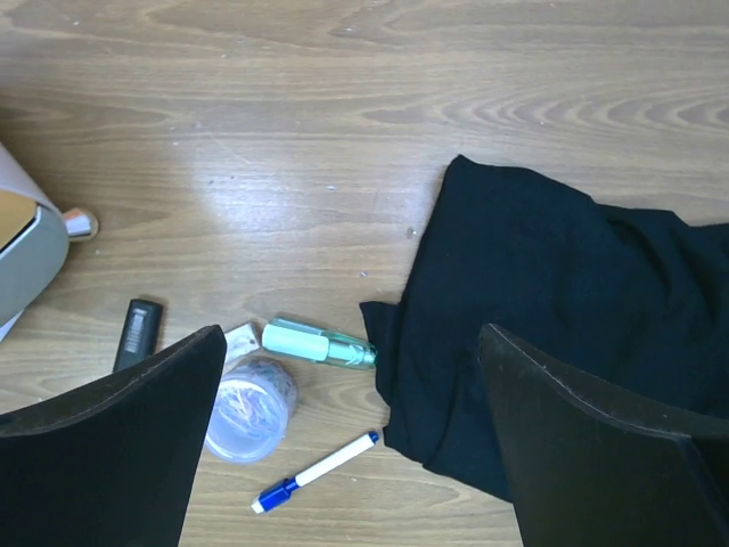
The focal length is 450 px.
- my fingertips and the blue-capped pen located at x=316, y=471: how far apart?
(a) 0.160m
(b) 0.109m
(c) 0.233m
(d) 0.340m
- c
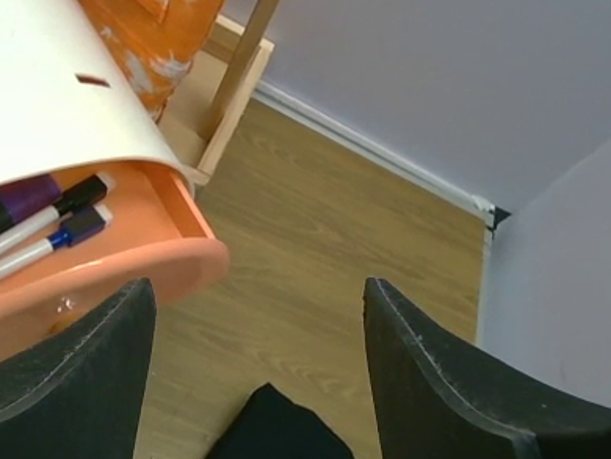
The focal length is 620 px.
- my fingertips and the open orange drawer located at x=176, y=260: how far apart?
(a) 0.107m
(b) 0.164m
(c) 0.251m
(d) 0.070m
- b
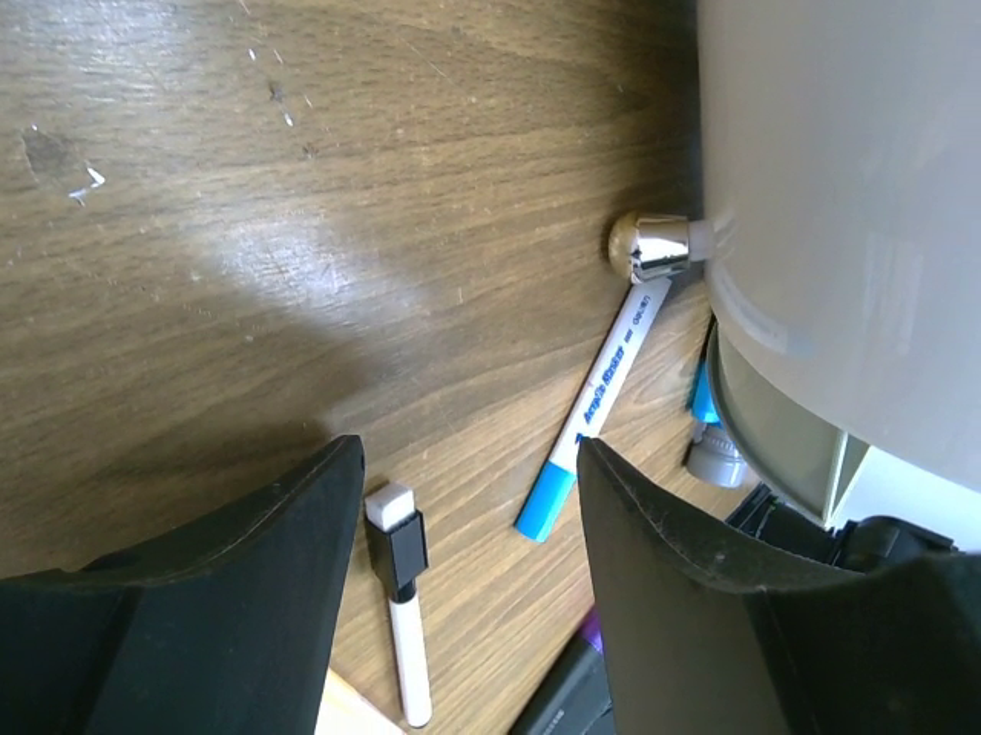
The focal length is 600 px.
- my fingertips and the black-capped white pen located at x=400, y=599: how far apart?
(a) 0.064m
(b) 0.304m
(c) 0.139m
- a
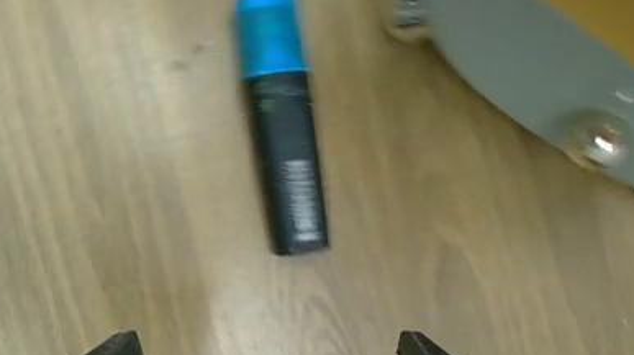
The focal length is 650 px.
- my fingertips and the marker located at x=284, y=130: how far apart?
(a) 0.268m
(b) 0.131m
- b
